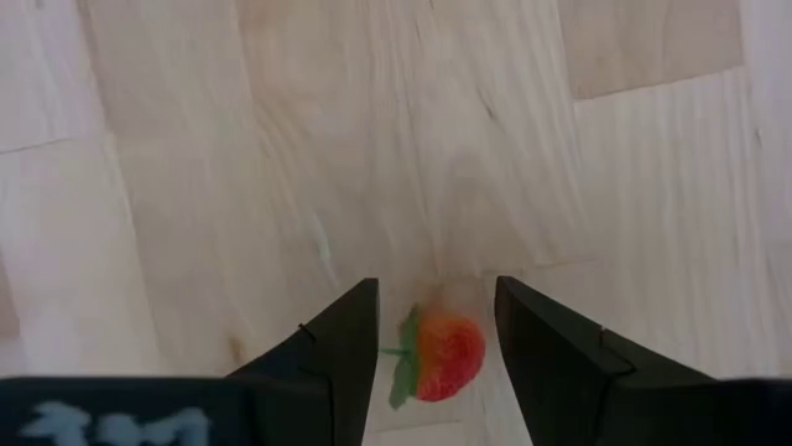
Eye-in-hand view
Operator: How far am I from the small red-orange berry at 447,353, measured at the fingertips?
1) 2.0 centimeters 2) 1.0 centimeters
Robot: 1)
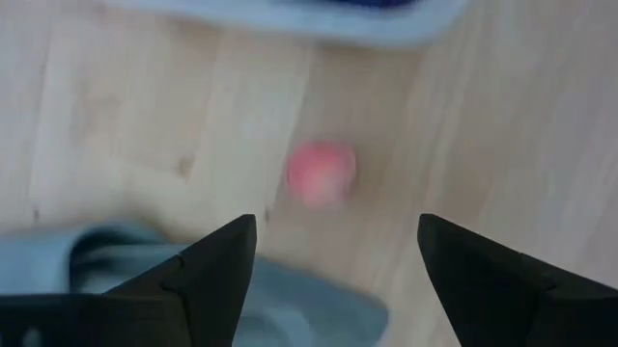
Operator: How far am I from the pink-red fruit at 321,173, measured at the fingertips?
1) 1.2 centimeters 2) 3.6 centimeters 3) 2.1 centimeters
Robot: 2)
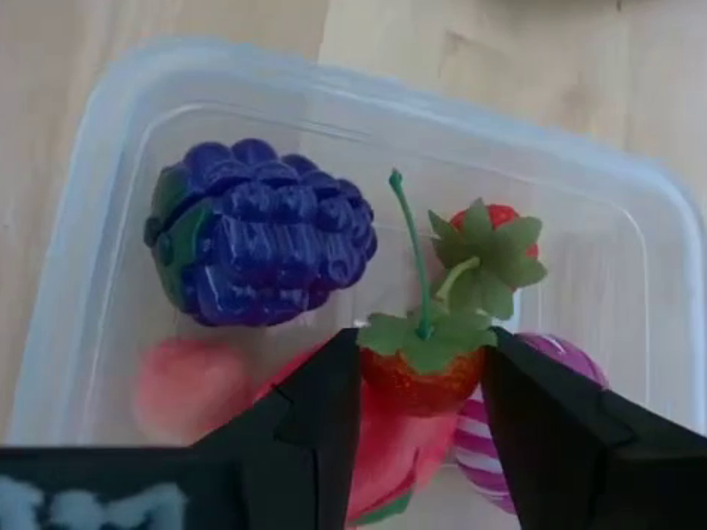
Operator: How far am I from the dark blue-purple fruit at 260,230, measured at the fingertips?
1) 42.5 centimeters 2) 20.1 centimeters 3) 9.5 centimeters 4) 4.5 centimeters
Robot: 4)
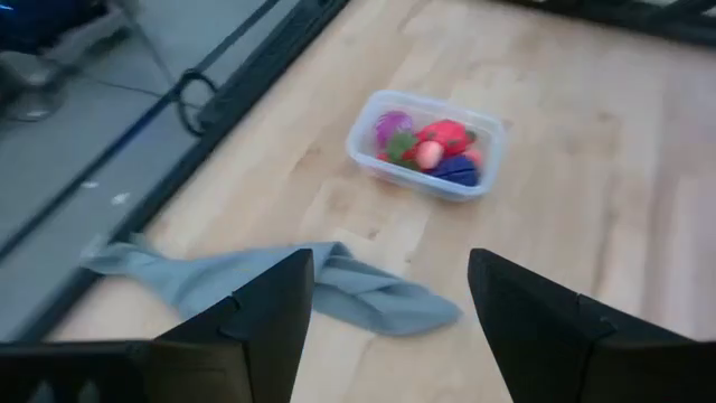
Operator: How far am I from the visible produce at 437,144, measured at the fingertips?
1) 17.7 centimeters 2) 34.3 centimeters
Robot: 2)
